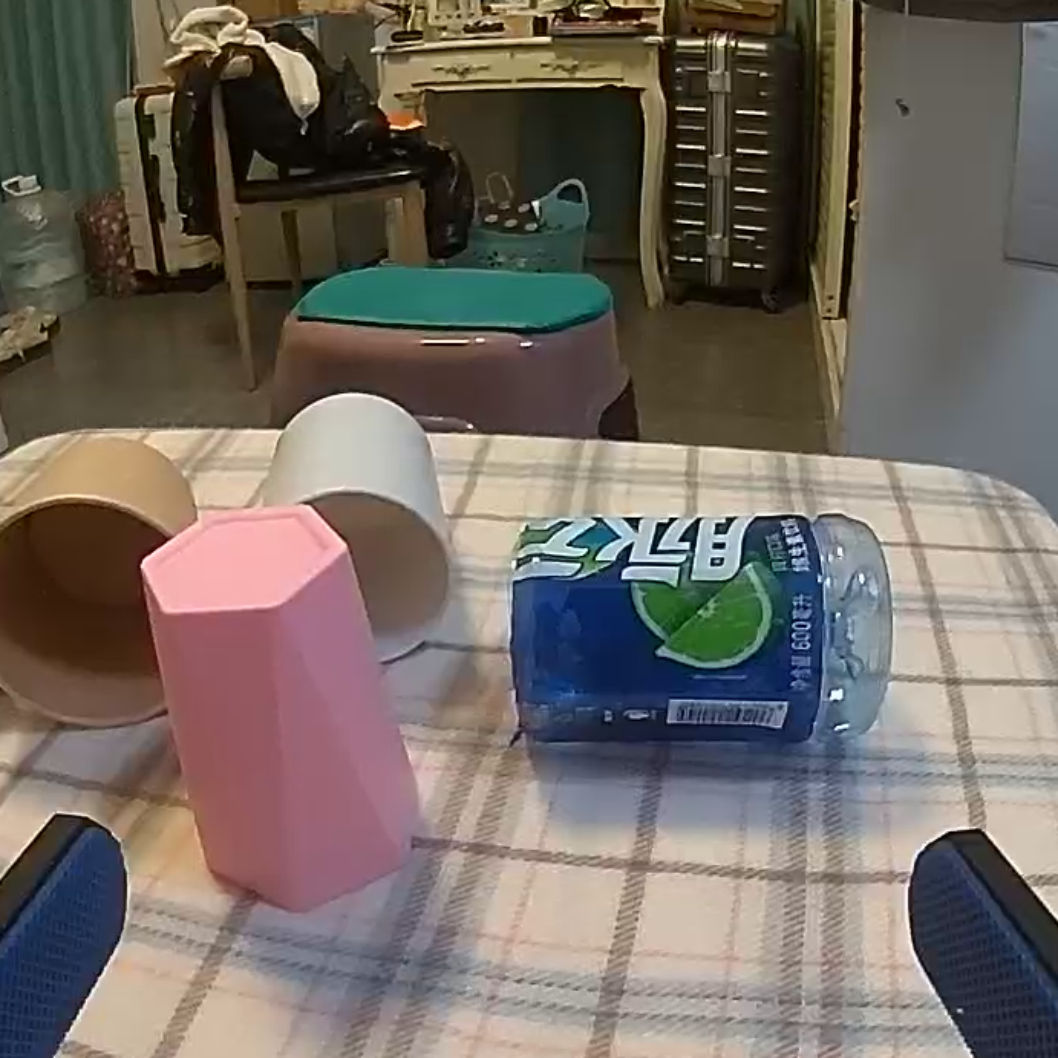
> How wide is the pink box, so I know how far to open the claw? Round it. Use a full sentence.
A gripper closing on the pink box needs an opening of about 6 cm.
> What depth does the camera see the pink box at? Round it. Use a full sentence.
The camera sees the pink box at a depth of 22 cm.
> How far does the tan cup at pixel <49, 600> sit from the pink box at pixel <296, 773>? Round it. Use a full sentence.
A straight line from the pink box at pixel <296, 773> to the tan cup at pixel <49, 600> would be 17 cm long.
